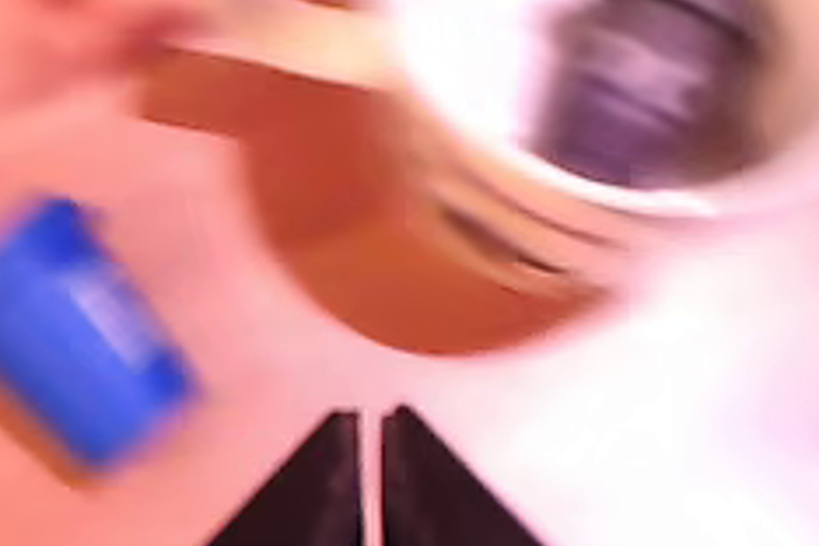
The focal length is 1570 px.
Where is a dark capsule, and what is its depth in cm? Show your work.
Pixel: (656, 61)
Edges: (561, 30), (736, 102)
Span in pixels = √((736 − 561)² + (102 − 30)²) = 189 px
Actual span ≈ 3.4 cm
Depth = focal length × actual span ÷ span in pixels = 1570 × 3.4 ÷ 189 = 28.2 cm
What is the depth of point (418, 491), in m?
0.111
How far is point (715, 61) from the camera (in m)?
0.277
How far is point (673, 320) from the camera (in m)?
0.297
